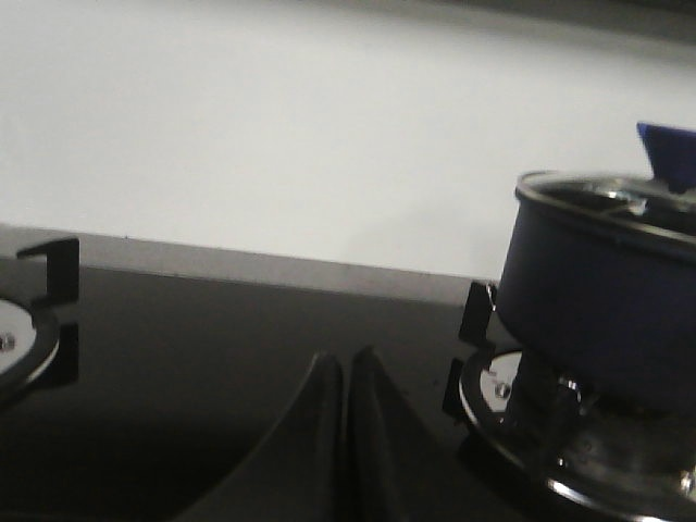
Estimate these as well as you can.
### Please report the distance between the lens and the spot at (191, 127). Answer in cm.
52 cm

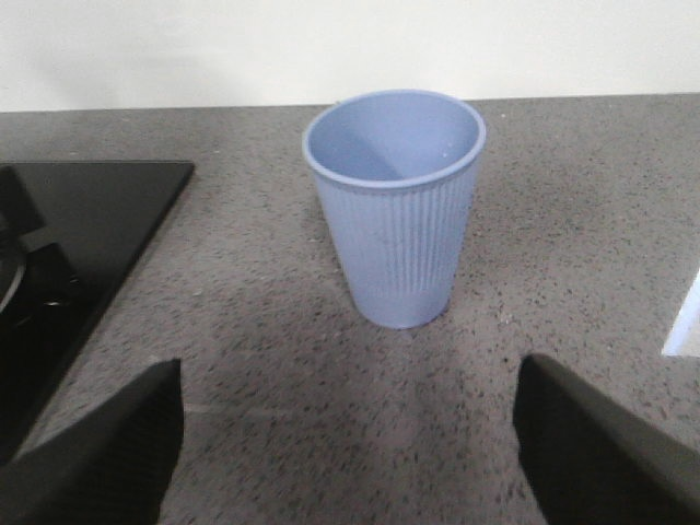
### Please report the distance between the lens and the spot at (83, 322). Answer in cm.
31 cm

